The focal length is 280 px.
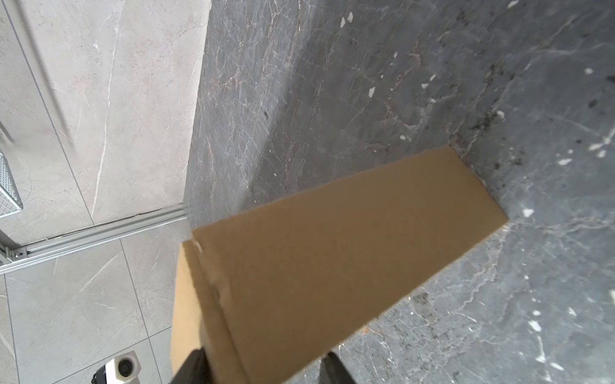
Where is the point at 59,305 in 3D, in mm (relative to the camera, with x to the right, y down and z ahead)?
(-589, 252, 564)

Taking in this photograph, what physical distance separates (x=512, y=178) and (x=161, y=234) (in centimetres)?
80.0

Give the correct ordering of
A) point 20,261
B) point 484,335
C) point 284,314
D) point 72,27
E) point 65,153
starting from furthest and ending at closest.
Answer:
point 20,261, point 65,153, point 72,27, point 484,335, point 284,314

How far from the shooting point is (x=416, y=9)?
7.00 inches

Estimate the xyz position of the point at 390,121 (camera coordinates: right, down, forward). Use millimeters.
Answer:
(55, -45, 205)

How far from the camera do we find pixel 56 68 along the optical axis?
1.110 feet

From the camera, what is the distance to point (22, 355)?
19.45 inches

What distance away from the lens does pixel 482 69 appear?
0.161m

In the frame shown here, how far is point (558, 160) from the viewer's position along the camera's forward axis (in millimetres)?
148

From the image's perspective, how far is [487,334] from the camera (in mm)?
188

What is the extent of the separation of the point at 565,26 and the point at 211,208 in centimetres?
51.8

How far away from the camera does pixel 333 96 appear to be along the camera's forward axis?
0.237 m

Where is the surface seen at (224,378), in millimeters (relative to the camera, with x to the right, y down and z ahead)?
(-24, 50, 74)

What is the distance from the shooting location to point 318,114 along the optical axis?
0.837 feet

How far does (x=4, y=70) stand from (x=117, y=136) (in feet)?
0.601

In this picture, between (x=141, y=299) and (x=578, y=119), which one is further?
(x=141, y=299)

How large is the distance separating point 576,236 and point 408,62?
11.9 cm

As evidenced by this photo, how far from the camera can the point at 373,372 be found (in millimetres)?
276

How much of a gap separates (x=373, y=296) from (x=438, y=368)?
163 mm

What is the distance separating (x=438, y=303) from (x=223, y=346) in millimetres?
176

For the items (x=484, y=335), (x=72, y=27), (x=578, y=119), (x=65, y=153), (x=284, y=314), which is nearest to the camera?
(x=284, y=314)

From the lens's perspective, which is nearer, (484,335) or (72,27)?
(484,335)

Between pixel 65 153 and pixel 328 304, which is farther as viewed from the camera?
pixel 65 153
